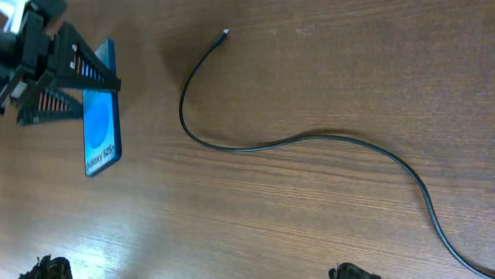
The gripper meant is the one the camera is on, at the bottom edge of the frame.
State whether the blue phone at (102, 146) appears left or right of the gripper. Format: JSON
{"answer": "left"}
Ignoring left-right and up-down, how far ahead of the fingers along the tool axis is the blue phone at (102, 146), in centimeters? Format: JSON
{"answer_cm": 24.2}
